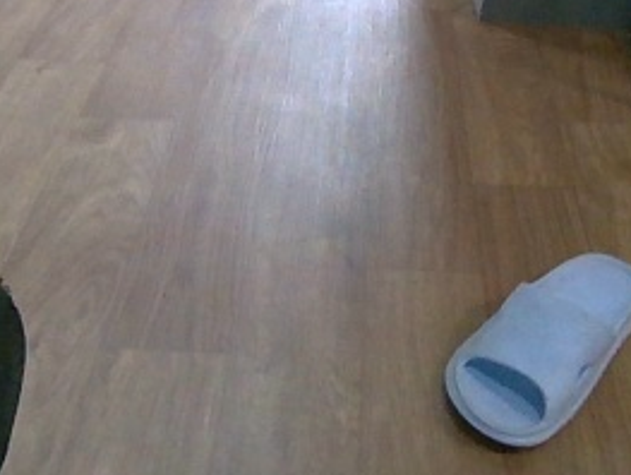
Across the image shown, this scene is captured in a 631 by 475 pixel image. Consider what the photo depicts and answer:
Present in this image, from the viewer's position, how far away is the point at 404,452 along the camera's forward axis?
2.344 feet

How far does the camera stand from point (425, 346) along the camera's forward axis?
0.791 meters

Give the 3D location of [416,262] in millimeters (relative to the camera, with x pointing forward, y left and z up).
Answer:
(868, -90, -21)

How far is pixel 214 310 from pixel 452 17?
0.641 metres

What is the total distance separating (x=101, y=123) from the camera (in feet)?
3.474

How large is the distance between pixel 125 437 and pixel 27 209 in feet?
1.007

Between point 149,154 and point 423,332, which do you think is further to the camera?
point 149,154

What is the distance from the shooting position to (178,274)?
85.6cm

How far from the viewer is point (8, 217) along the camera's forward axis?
919 mm

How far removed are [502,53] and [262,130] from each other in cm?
34.8

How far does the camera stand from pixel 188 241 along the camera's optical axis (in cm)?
89.2

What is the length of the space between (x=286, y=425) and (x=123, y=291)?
0.664ft

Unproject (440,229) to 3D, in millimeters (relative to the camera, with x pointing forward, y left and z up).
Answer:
(905, -117, 9)

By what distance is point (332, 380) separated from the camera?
30.02 inches

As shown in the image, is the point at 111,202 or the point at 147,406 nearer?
the point at 147,406

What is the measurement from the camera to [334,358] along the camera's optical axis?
30.70 inches

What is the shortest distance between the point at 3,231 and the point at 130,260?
13.2 centimetres

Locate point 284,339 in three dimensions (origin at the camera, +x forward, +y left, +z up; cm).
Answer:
(79.4, 2.5, -8.1)

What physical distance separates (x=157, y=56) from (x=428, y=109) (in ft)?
1.166

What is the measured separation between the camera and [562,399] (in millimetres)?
710

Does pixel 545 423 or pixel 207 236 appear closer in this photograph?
pixel 545 423
